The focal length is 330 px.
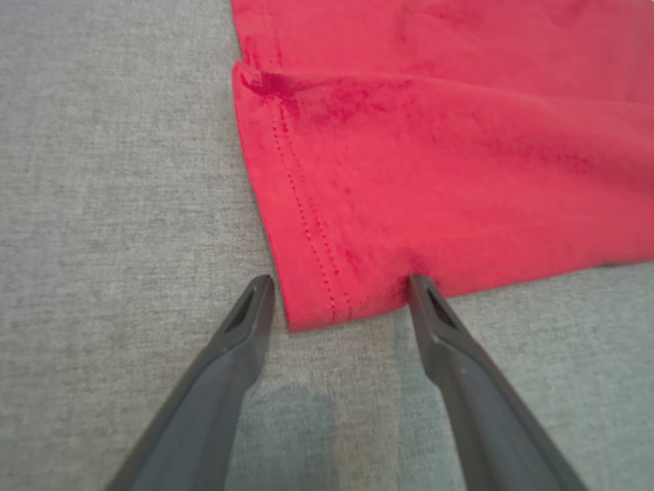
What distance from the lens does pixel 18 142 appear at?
0.108m

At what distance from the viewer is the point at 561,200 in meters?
0.127

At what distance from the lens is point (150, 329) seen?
0.307 ft

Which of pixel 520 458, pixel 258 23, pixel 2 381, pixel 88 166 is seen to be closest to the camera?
pixel 520 458

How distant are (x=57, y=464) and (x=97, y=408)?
0.015 m

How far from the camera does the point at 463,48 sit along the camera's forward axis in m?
0.161

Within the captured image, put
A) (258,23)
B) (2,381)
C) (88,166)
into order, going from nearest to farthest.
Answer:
(2,381) < (88,166) < (258,23)

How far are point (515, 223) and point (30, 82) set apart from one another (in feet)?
0.590

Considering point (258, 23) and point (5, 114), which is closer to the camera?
point (5, 114)

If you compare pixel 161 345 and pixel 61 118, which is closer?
pixel 161 345

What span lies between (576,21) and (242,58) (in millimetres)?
202

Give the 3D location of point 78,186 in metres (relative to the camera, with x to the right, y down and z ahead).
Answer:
(-0.076, -0.018, 0.105)

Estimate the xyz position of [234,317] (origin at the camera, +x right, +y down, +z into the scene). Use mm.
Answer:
(-23, 18, 86)

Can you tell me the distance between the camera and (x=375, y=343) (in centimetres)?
10.2

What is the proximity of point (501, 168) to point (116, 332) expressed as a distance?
143mm

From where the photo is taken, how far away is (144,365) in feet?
0.295

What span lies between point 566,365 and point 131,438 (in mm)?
138

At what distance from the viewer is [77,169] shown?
4.24 inches

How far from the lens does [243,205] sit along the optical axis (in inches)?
4.40

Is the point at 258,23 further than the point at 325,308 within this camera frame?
Yes

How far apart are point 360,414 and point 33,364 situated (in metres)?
0.088

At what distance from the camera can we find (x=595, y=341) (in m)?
0.115

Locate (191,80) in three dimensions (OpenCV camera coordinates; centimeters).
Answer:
(-5.1, -6.2, 13.0)
